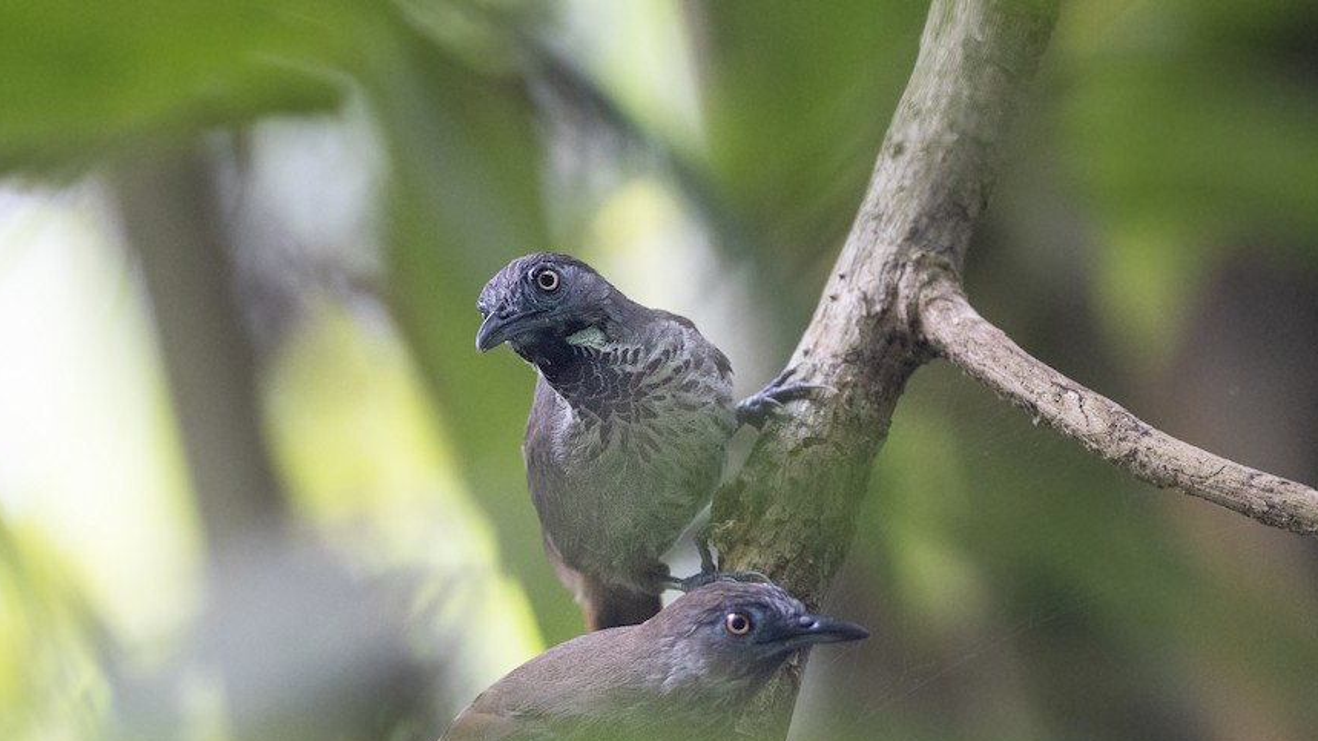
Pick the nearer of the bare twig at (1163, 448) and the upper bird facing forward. It's the bare twig.
